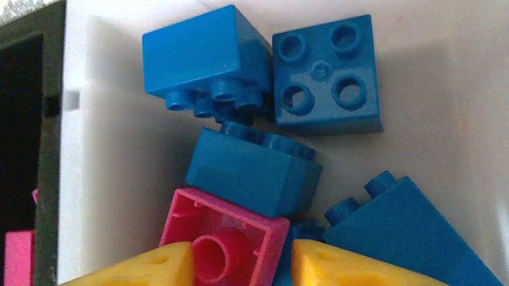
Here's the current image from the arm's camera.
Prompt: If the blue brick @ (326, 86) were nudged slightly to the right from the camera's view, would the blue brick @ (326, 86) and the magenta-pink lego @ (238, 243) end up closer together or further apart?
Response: further apart

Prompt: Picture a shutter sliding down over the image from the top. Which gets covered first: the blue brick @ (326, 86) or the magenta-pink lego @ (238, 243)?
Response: the blue brick

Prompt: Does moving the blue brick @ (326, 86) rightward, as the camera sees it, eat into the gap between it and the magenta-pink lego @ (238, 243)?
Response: no

